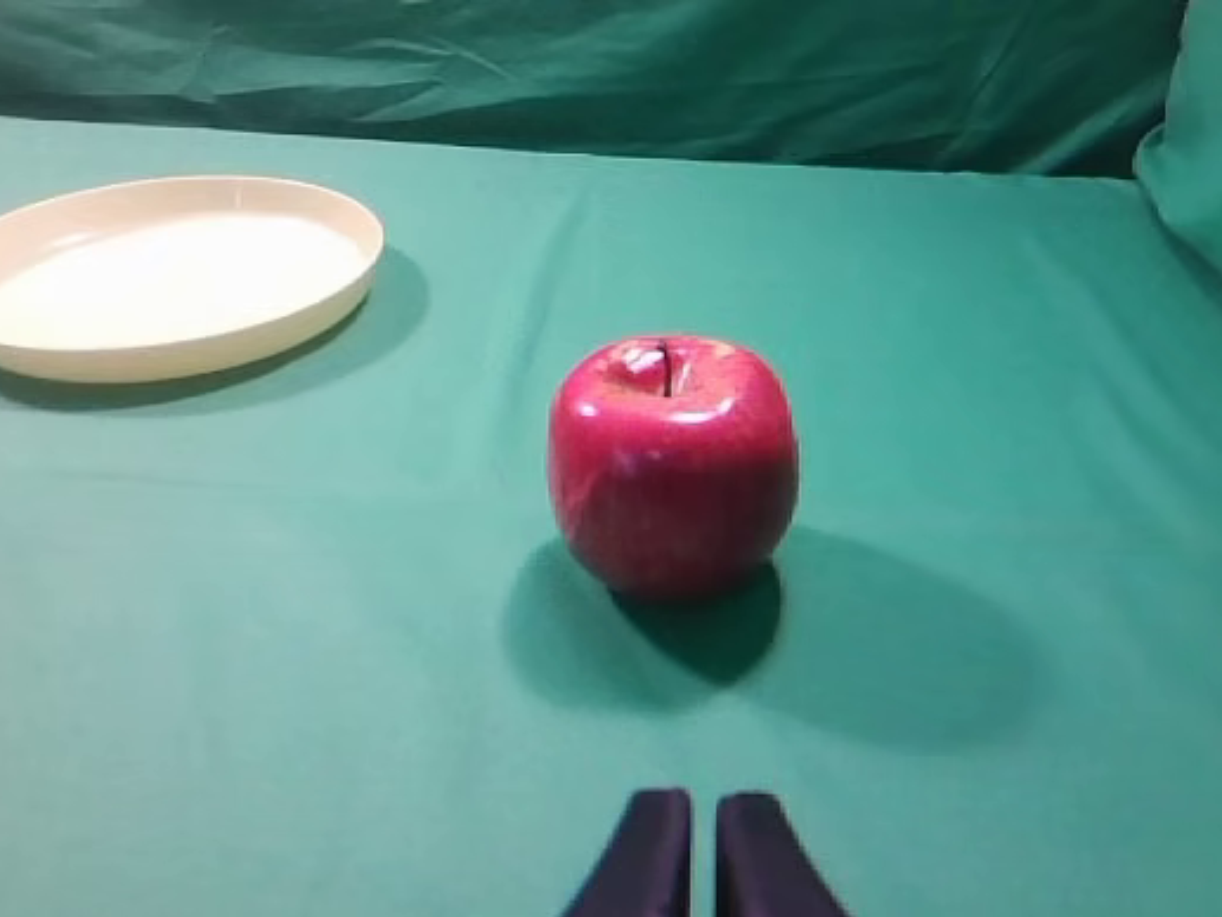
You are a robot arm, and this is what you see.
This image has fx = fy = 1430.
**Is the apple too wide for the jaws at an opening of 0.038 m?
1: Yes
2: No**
1

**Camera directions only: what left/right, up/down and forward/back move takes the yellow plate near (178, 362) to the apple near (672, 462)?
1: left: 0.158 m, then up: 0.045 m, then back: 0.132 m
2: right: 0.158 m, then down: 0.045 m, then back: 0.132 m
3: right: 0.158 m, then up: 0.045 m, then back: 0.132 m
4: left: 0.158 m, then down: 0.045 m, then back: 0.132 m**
2

